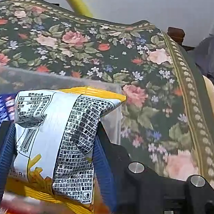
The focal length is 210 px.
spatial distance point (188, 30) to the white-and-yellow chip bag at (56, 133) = 1590 millimetres
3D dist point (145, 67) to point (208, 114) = 169 millimetres
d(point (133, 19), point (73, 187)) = 1433 millimetres
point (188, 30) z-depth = 1446 millimetres
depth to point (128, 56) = 475 millimetres
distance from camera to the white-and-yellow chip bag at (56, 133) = 108 millimetres
